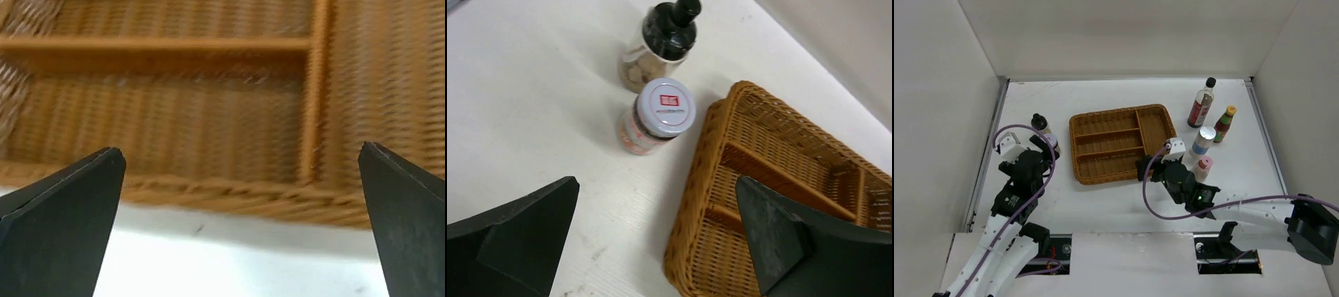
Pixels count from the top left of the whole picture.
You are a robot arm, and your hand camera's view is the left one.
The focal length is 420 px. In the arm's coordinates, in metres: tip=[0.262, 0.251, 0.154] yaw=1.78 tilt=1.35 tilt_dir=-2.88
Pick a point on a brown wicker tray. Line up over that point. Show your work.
Brown wicker tray: pixel (233, 23)
Where the gripper would land: (284, 202)
Gap right in the picture: about -0.043 m
Gap up in the picture: about 0.154 m
Picture right, in the arm's axes = (cos(yaw), sin(yaw)) = (cos(1.78), sin(1.78)) = (-0.208, 0.978)
Picture up, in the arm's axes = (-sin(yaw), cos(yaw)) = (-0.978, -0.208)
Move = gap right * picture right + gap up * picture up = -0.043 * (-0.208, 0.978) + 0.154 * (-0.978, -0.208) = (-0.142, -0.074) m
New position = tip + move = (0.262, 0.251) + (-0.142, -0.074) = (0.120, 0.177) m
Length of the move = sqrt((-0.142)^2 + (-0.074)^2) = 0.160 m
Already lined up (within 0.02 m)? 0.160 >= 0.02, so no
